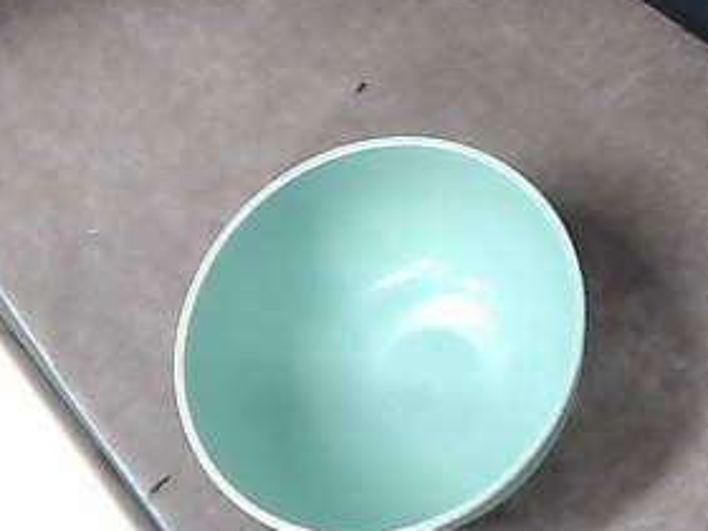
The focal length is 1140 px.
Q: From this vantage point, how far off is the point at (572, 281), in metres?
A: roughly 0.30 metres
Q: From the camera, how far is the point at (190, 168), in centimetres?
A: roughly 43 centimetres
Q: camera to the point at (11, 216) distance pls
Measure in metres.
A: roughly 0.46 metres
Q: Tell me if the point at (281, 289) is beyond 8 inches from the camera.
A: yes
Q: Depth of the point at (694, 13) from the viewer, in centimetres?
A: roughly 38 centimetres
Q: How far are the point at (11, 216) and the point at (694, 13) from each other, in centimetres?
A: roughly 27 centimetres
